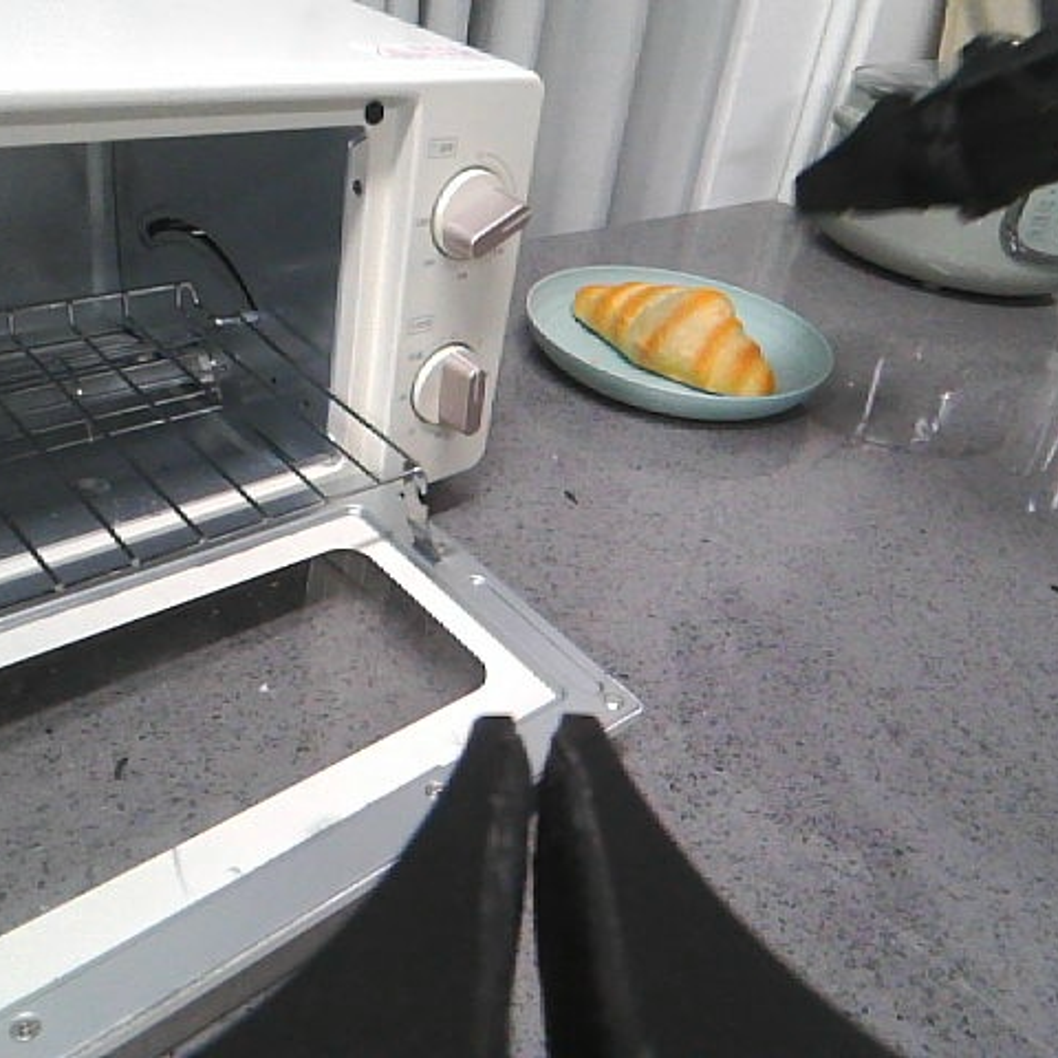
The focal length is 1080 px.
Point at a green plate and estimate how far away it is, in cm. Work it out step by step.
Position in the image: (796, 351)
Edge pixels: (528, 314), (829, 374)
Size in the image = sqrt((829 - 528)^2 + (374 - 314)^2) = 307 px
Actual size ≈ 19.2 cm
Depth = focal length * actual size / size in the image = 1080 * 19.2 / 307 = 67.5 cm
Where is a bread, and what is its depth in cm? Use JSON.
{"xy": [679, 331], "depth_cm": 66.3}
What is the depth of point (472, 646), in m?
0.391
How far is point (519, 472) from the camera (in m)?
0.564
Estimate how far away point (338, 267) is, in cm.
42.6
